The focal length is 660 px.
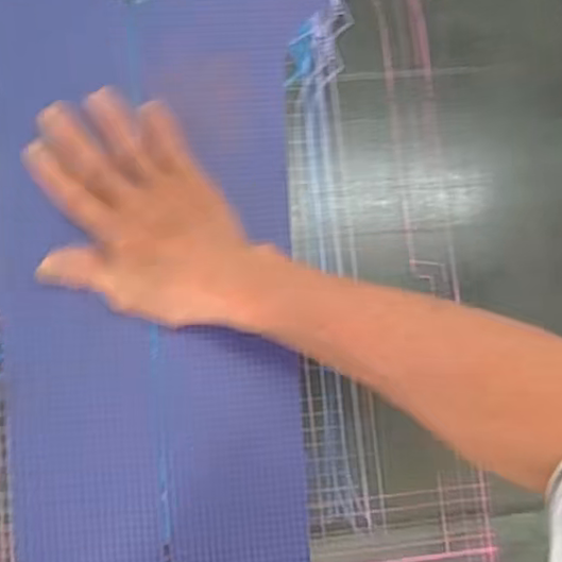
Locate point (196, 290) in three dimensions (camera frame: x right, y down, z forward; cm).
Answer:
(-5.2, 0.5, 39.3)

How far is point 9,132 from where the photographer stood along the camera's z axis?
0.410 meters

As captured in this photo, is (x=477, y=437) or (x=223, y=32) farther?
(x=223, y=32)

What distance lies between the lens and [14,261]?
1.318 ft

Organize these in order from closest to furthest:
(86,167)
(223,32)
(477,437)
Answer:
(477,437) → (86,167) → (223,32)

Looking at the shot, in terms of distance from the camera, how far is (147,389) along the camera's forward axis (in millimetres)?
419

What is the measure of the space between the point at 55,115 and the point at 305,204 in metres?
0.177

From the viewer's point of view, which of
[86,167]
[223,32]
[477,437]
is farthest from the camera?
[223,32]

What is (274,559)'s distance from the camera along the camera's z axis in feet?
1.396

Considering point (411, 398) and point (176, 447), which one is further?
point (176, 447)

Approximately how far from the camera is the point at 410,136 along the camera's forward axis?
474 mm

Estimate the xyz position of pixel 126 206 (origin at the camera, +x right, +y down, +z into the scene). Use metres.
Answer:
(-0.098, -0.047, 0.403)

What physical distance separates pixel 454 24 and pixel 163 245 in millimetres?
275

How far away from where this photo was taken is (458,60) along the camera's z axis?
1.599 feet

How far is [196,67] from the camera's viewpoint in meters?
0.442

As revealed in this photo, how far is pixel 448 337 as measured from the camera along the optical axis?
1.144 feet

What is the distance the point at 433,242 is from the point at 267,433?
174 millimetres

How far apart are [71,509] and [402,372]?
220 millimetres

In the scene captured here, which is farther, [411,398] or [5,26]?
[5,26]

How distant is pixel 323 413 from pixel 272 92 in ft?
0.724

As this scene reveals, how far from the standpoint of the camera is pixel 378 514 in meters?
0.444

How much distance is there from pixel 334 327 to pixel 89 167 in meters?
0.183

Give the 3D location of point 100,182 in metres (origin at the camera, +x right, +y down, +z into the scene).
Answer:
(-0.115, -0.063, 0.405)
